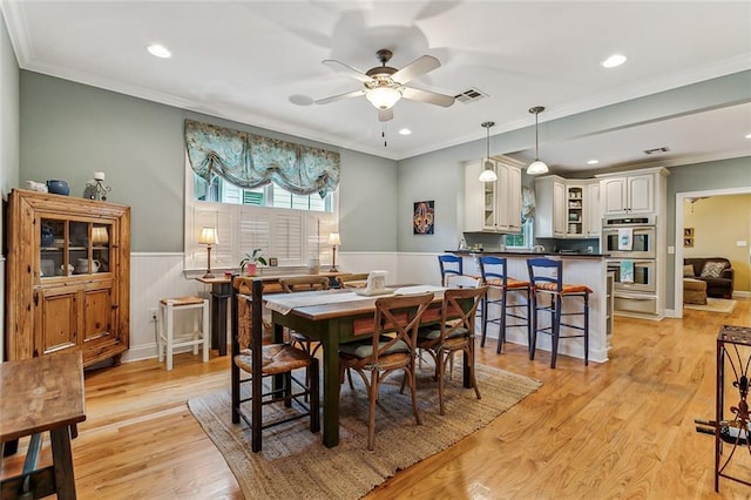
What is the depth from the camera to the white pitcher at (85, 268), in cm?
325.6
